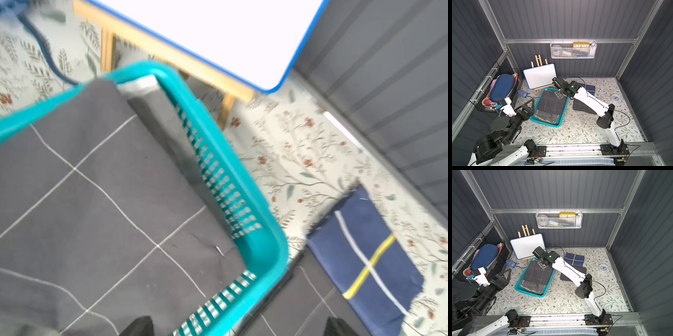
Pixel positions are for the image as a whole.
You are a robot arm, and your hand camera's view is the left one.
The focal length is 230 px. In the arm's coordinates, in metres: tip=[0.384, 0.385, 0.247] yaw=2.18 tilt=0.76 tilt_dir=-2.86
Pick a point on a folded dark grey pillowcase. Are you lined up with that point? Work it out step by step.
Folded dark grey pillowcase: pixel (66, 220)
Where the gripper would land if it went straight down: (197, 287)
Offset right in the picture ≈ -0.126 m
Offset up in the picture ≈ 0.060 m
Picture right, in the arm's axes = (cos(yaw), sin(yaw)) = (cos(2.18), sin(2.18)) = (-0.572, 0.820)
Picture up, in the arm's axes = (-sin(yaw), cos(yaw)) = (-0.820, -0.572)
Move = offset right × picture right + offset up × picture up = -0.126 × (-0.572, 0.820) + 0.060 × (-0.820, -0.572) = (0.023, -0.138) m
Target = tip + move = (0.384, 0.385) + (0.023, -0.138) = (0.407, 0.247) m
Distance to move = √(0.023² + (-0.138)²) = 0.140 m
Lined up (within 0.02 m)? 0.140 ≥ 0.02, so no
